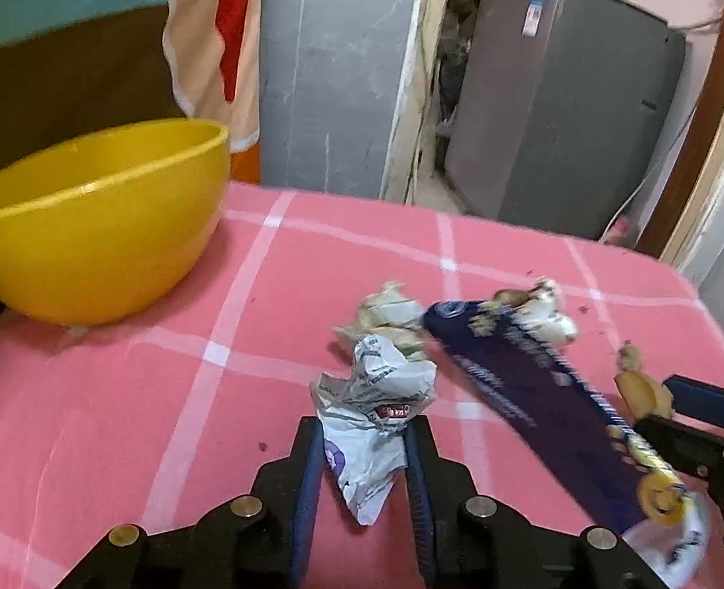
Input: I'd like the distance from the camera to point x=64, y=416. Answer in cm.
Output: 10.8
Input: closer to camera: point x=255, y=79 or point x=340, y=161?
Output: point x=255, y=79
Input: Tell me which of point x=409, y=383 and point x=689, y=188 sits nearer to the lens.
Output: point x=409, y=383
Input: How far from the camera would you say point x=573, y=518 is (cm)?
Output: 12.1
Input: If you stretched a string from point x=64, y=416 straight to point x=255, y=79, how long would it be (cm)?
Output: 40.5
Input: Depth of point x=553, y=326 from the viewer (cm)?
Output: 17.5
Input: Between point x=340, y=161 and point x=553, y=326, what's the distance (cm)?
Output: 52.7
